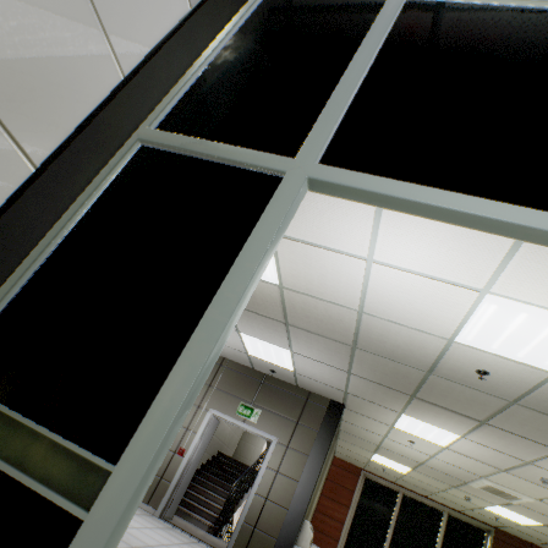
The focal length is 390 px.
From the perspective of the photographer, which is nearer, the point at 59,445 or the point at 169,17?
the point at 59,445

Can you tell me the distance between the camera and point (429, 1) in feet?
6.34

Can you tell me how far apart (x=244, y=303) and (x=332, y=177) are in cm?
52

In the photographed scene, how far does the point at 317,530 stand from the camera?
452 inches

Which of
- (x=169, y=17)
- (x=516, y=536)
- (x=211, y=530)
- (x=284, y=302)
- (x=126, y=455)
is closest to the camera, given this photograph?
(x=126, y=455)

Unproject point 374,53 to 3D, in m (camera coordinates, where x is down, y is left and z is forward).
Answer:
(-0.89, -0.41, 1.71)

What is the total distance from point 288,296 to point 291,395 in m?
3.62

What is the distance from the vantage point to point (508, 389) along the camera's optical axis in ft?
14.8

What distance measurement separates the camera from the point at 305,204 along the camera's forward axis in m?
3.46

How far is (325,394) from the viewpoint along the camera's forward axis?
7.57 meters

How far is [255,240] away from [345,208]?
2.22 metres

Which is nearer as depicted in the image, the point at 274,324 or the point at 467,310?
the point at 467,310

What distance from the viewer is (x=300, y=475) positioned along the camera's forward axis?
273 inches

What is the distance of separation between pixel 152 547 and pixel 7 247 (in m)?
4.92

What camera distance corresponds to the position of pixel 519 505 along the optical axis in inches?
324

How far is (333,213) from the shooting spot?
340 cm

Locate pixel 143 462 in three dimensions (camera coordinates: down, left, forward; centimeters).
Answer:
(44, 30, 86)

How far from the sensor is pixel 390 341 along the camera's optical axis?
4.76 m

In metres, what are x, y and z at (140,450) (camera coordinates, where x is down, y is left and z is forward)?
(0.42, 0.32, 0.88)

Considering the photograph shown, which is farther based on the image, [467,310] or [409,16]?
[467,310]

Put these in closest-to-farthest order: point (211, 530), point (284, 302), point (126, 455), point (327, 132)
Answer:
point (126, 455)
point (327, 132)
point (284, 302)
point (211, 530)

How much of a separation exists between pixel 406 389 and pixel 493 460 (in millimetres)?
2564

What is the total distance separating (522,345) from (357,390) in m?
3.33
